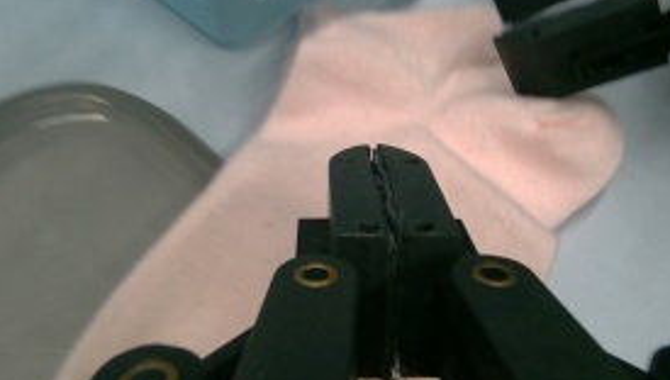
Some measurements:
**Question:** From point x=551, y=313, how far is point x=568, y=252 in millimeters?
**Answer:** About 91 mm

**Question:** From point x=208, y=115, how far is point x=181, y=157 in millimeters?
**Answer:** About 17 mm

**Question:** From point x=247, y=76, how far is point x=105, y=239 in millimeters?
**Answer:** About 63 mm

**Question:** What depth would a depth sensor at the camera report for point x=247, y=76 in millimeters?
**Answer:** About 158 mm

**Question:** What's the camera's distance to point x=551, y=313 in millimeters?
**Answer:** About 63 mm

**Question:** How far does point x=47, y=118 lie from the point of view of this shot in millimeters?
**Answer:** About 137 mm

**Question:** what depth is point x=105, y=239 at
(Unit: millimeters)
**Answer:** About 127 mm

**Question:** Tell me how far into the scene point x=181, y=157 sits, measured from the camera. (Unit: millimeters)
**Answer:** About 139 mm

